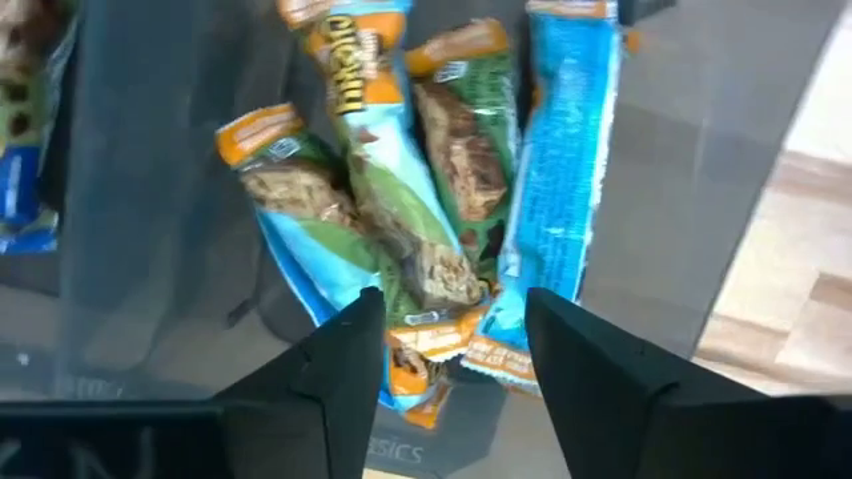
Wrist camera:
- whats the distance gripper tips -> the wrappers @ (x=401, y=226)
A) 4.2 cm B) 2.1 cm
- A
